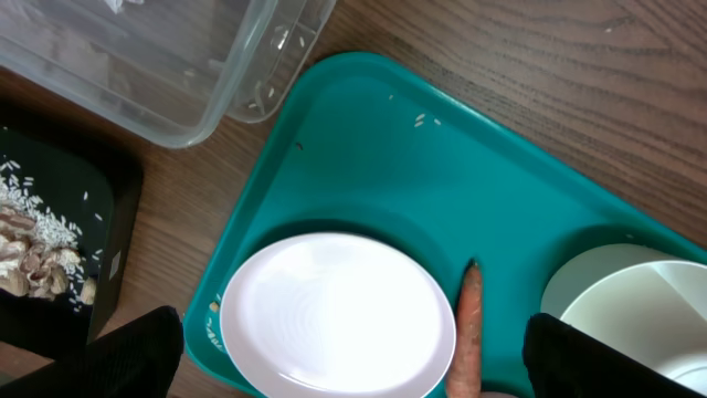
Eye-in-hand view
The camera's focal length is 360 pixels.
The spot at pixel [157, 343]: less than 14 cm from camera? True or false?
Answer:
true
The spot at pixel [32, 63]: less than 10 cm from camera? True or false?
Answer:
false
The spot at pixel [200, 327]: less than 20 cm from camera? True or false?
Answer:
false
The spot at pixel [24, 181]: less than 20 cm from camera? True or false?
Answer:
false
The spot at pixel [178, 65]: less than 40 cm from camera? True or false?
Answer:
true
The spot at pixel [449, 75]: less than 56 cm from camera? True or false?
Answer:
true
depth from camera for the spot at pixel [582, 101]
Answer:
In this image, the depth of the spot at pixel [582, 101] is roughly 22.9 cm.
